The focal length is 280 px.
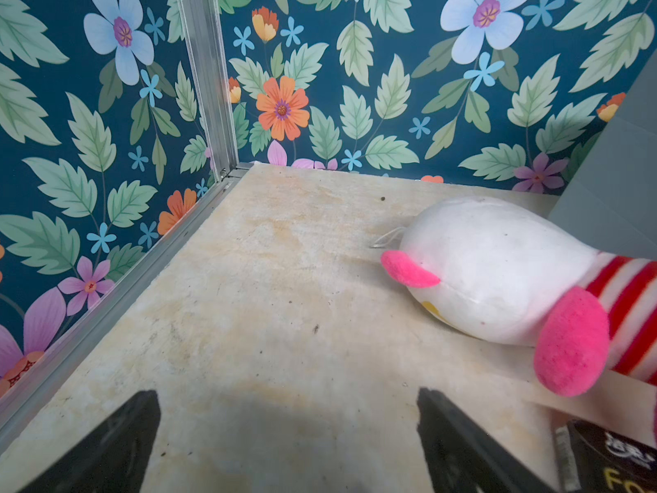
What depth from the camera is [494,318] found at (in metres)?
0.18

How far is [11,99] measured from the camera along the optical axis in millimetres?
185

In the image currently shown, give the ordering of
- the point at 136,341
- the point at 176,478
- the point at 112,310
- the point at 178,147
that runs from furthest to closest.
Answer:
the point at 178,147 → the point at 112,310 → the point at 136,341 → the point at 176,478

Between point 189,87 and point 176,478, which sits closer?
point 176,478

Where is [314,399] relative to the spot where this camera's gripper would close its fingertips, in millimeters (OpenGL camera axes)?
(2, -44, -88)

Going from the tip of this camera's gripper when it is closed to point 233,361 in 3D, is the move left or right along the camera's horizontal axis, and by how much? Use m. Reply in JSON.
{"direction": "left", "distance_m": 0.058}

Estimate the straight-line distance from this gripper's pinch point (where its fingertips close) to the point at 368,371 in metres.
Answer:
0.12

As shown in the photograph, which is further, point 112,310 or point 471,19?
point 471,19

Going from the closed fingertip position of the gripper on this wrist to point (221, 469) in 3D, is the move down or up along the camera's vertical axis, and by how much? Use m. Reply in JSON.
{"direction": "down", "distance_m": 0.068}

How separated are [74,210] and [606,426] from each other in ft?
1.45

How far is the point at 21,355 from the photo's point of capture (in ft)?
0.69

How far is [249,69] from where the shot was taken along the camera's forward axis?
39.9 cm

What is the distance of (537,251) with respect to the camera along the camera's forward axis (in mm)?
177

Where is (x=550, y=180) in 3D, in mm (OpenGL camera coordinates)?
(292, 83, -411)

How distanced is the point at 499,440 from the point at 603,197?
24.3 cm

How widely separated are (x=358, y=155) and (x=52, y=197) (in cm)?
37.9

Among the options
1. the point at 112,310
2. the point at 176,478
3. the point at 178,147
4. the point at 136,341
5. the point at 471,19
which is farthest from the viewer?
the point at 178,147

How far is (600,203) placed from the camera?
293 mm

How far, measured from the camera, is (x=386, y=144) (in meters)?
0.42

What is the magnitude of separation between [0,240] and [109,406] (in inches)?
6.38

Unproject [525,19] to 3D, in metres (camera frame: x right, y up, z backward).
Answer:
(0.208, 0.228, -0.327)

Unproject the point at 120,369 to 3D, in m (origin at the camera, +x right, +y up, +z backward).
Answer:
(-0.154, -0.085, -0.184)

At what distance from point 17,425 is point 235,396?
15.0 centimetres

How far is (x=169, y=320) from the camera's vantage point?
21.8 centimetres

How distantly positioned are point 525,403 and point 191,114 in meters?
0.47

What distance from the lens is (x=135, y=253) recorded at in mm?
315
